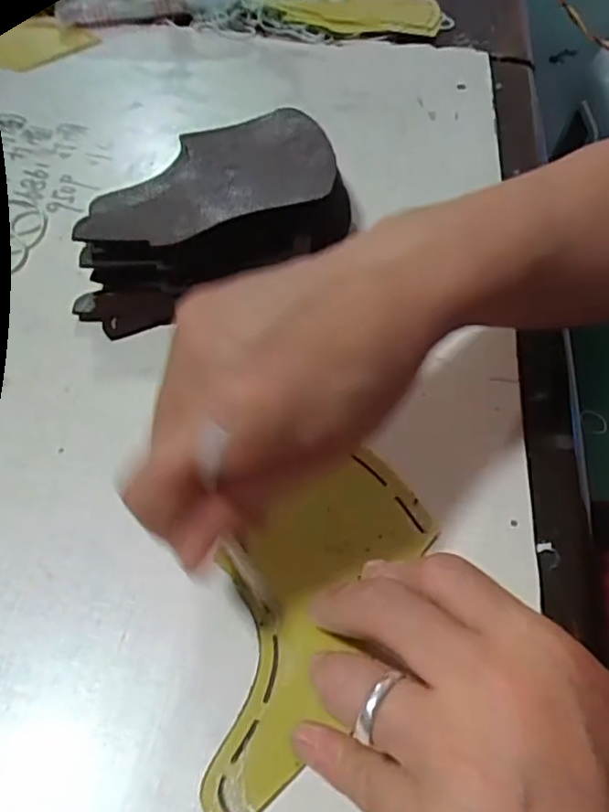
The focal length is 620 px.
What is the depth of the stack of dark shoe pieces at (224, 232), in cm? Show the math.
Opposite edges: (72, 311), (342, 180)
Actual size ≈ 17.3 cm
Apparent size = √((342 - 72)² + (311 - 180)²) = 300 px
Depth = focal length × actual size / apparent size = 620 × 17.3 / 300 = 35.8 cm
